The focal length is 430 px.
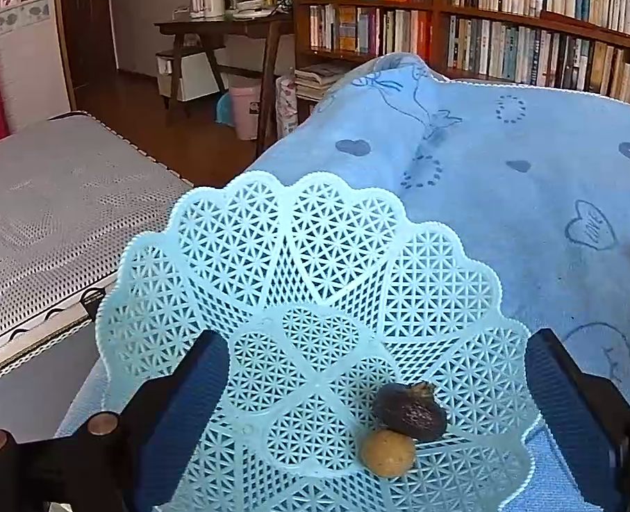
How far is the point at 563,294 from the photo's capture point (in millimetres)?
288

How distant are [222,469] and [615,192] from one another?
0.464m

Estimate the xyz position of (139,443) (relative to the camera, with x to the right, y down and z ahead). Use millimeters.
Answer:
(-35, 36, 72)

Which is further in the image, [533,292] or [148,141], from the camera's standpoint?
[148,141]

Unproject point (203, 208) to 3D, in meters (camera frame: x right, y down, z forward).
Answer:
(-0.060, -0.024, 0.223)

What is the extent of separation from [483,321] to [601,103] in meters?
0.549

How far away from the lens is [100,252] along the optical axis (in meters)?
0.966

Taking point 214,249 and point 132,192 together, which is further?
point 132,192

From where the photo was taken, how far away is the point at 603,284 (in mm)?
290

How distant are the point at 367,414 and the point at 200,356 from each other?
0.474ft

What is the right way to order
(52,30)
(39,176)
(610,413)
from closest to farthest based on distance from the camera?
(610,413) < (39,176) < (52,30)

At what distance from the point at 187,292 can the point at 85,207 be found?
111.5cm

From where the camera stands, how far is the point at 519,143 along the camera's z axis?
19.04 inches

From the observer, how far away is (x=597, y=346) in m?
0.244

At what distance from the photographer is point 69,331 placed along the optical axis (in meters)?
0.852

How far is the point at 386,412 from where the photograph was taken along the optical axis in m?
0.196

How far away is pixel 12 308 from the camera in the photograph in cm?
80.2

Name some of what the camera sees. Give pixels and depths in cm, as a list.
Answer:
- tan fruit (387, 452): 18.8 cm
- dark fruit (411, 408): 19.3 cm
- lattice basket (210, 254): 23.3 cm
